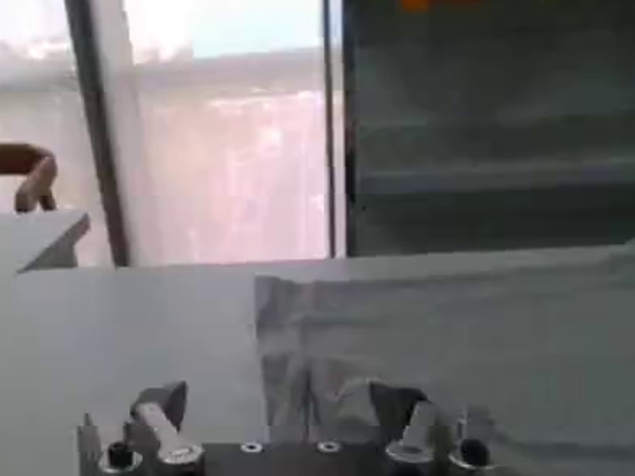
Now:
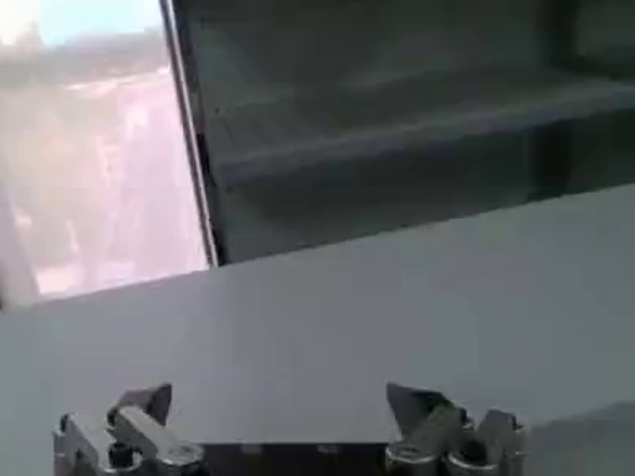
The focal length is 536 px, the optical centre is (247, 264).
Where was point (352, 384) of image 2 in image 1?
[478, 361]
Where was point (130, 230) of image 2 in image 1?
[258, 235]
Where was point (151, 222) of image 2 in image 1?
[279, 230]
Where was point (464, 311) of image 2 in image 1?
[598, 321]
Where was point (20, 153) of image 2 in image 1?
[173, 151]
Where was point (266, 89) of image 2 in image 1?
[412, 115]
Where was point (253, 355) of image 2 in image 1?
[386, 326]
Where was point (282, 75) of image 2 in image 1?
[431, 102]
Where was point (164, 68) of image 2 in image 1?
[315, 87]
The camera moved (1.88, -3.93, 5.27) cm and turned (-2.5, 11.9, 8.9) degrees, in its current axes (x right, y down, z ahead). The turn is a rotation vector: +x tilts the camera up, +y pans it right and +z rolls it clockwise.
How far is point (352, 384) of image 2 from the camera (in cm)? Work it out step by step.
Same point in image 1: (478, 361)
Lens distortion: small
Corrected for the turn = (478, 361) rotated by (2.5, -11.9, -8.9) degrees = (364, 306)
Disparity in y = 306 - 384 = -78 px
Pixels from centre = 306 - 264 = 42 px
Depth = (focal length · move down - pixels from centre · move ahead) / disparity = (536 · (-3.93) - 42 · 5.27) / (-78) = (-2106.48 - 221.34) / (-78) = -2327.82 / (-78) = 29.8 cm
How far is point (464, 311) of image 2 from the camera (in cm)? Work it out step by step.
Same point in image 1: (598, 321)
Lens distortion: small
Corrected for the turn = (598, 321) rotated by (2.5, -11.9, -8.9) degrees = (458, 252)
Disparity in y = 252 - 311 = -59 px
Pixels from centre = 252 - 264 = -12 px
Depth = (focal length · move down - pixels from centre · move ahead) / disparity = (536 · (-3.93) - (-12) · 5.27) / (-59) = (-2106.48 - (-63.24)) / (-59) = -2043.24 / (-59) = 34.6 cm
